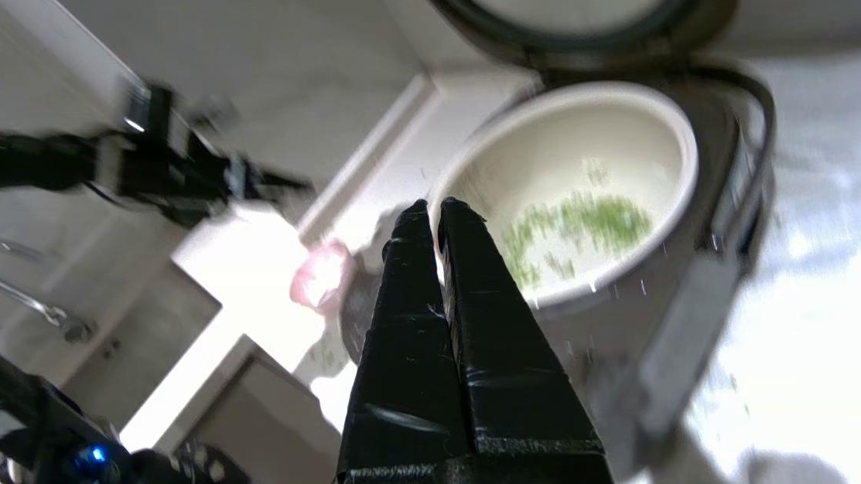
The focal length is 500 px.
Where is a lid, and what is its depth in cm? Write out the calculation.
Position in the image: (581, 14)
Edges: (443, 14), (732, 14)
Apparent span = 732 − 443 = 289 px
Physical span ≈ 25.3 cm
Distance = focal length × physical span / apparent span = 500 × 25.3 / 289 = 43.8 cm
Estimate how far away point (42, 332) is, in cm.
115.9
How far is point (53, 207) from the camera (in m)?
1.13
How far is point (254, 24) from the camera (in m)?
0.78
